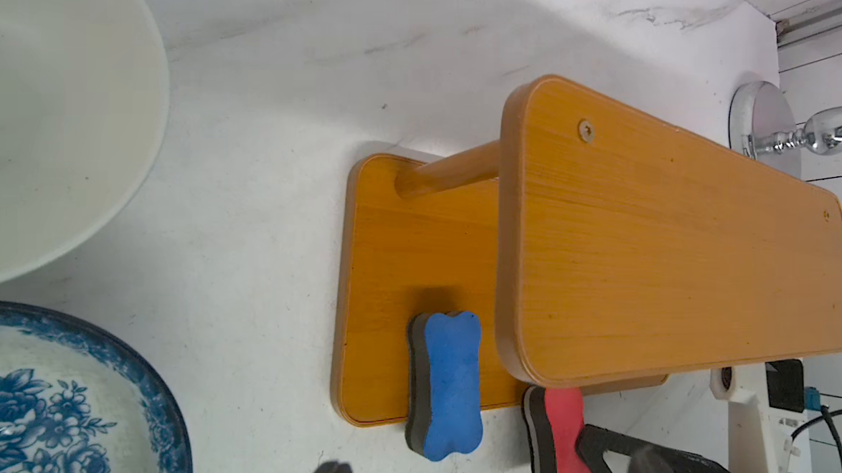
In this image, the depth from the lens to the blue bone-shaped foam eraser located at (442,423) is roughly 0.251 metres.
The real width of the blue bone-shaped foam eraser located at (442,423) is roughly 0.037 metres.
